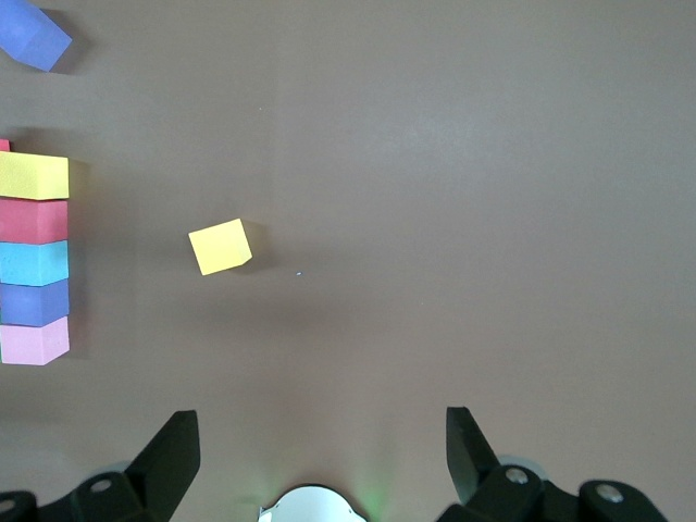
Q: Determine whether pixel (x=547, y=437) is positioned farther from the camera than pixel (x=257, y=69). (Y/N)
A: Y
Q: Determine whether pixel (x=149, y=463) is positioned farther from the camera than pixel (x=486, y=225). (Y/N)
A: N
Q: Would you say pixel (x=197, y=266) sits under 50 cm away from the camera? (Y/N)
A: N
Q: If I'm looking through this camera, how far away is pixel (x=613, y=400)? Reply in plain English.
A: About 68.4 cm from the camera.
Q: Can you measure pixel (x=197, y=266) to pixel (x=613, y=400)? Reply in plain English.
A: I'd say 70.5 cm.
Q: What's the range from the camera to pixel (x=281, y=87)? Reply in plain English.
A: Depth: 60.0 cm.
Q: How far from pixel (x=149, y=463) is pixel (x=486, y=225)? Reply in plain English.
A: Roughly 59.0 cm.
